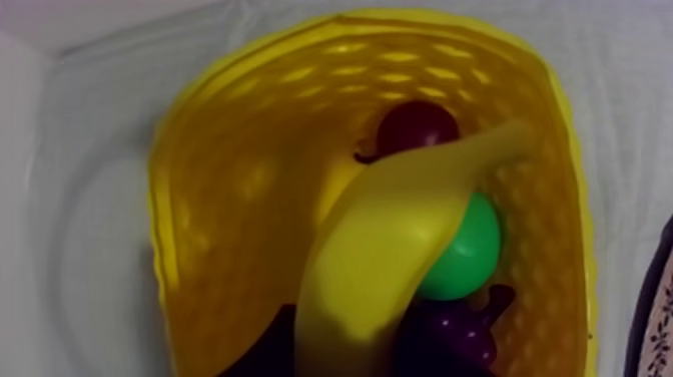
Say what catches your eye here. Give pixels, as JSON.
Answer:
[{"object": "banana", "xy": [386, 251]}]

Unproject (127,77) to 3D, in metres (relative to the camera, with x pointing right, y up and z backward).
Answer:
(-0.187, 0.103, -0.301)

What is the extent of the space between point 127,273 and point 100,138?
12.3cm

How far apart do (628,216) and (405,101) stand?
0.668 ft

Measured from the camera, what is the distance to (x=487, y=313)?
0.21 m

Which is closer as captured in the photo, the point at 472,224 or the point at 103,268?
the point at 472,224

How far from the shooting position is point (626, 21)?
247mm

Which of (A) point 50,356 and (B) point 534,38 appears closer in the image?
(B) point 534,38

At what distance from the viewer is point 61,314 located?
30.1cm

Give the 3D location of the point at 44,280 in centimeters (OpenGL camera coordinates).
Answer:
(-29.7, -9.0, -30.5)

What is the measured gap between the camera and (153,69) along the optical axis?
29.7 centimetres

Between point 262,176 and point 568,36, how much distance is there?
262 millimetres

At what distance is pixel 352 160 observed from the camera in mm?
259

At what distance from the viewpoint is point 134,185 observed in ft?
0.97

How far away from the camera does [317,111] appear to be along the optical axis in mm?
228

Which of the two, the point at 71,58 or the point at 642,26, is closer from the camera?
the point at 642,26

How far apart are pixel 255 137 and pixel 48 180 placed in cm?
25.6

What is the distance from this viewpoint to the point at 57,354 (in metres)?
0.30
